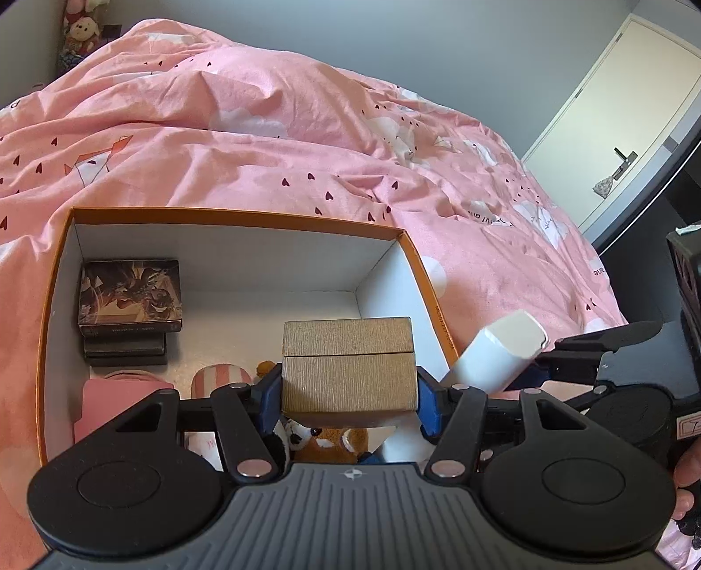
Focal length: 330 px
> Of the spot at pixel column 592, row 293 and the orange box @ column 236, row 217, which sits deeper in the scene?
spot at pixel column 592, row 293
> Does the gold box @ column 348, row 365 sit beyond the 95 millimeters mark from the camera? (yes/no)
yes
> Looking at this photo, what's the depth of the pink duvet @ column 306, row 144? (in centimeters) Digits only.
46.5
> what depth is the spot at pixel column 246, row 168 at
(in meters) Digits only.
0.385
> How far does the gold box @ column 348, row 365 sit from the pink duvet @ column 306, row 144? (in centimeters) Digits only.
42.3
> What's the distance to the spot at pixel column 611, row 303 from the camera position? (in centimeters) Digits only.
63.0
